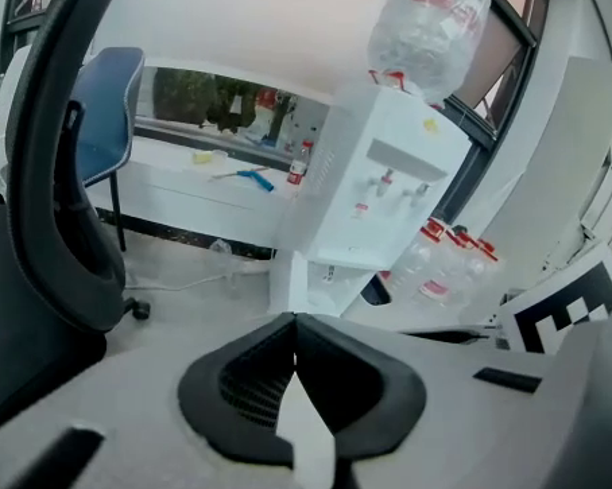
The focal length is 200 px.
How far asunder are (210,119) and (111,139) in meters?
0.652

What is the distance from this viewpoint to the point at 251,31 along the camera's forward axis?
0.604 m

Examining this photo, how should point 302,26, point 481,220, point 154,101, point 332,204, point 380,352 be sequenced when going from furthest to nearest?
point 481,220
point 154,101
point 302,26
point 332,204
point 380,352

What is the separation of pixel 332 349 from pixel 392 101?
412 mm

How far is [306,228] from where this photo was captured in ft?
1.898

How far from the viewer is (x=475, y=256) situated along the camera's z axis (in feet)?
3.202

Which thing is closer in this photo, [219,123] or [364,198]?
[364,198]

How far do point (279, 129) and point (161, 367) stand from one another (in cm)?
127.6

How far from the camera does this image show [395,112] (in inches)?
12.71

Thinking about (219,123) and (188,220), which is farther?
(219,123)

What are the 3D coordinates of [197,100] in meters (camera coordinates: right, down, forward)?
(-0.620, -0.812, 0.893)

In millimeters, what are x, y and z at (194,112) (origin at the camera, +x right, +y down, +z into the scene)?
(-651, -760, 937)

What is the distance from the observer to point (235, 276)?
2.933 ft

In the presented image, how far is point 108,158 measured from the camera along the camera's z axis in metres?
0.480

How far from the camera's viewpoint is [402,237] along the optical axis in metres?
0.574

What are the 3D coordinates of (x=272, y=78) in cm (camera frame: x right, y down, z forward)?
(-15.0, -78.5, 77.0)

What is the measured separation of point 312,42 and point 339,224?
88.2 cm

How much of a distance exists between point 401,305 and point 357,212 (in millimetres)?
778

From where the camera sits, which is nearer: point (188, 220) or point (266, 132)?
point (188, 220)

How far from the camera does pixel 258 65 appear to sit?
71.7 cm

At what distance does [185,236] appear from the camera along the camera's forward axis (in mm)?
881

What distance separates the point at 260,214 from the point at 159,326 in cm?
58.5

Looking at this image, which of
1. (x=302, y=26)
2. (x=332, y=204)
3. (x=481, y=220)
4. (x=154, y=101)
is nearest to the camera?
(x=332, y=204)
